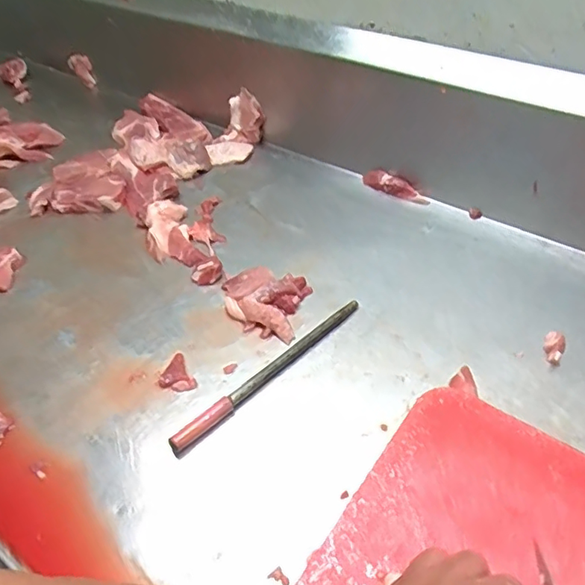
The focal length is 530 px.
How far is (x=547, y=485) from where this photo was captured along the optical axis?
0.455 meters

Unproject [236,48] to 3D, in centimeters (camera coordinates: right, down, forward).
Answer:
(-9.5, -41.5, 90.8)

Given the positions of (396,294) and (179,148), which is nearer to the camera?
(396,294)

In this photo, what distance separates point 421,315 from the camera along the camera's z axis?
638 mm

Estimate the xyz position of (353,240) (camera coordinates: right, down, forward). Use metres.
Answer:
(0.086, -0.073, 0.752)

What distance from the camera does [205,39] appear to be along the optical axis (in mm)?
958

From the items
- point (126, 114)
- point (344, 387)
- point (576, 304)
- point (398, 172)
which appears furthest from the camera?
point (126, 114)

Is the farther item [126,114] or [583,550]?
[126,114]

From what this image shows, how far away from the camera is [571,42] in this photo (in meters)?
0.598

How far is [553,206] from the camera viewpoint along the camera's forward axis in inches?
26.81

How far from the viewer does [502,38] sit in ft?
2.089

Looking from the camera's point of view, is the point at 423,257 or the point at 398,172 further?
the point at 398,172

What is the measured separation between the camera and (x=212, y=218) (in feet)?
2.642

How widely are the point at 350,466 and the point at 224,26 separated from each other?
2.469 ft

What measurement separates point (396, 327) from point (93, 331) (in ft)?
1.206

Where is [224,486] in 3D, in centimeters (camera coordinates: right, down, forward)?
(-6.4, 18.3, 50.2)

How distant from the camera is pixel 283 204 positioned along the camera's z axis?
828 mm

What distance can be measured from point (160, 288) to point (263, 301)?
145 mm

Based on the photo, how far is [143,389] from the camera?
1.913 feet

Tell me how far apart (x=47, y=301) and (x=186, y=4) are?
55.6 centimetres

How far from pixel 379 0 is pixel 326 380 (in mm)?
508

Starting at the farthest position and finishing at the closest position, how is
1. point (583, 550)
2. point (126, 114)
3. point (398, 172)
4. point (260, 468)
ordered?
point (126, 114), point (398, 172), point (260, 468), point (583, 550)

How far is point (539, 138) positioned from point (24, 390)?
67.2 centimetres
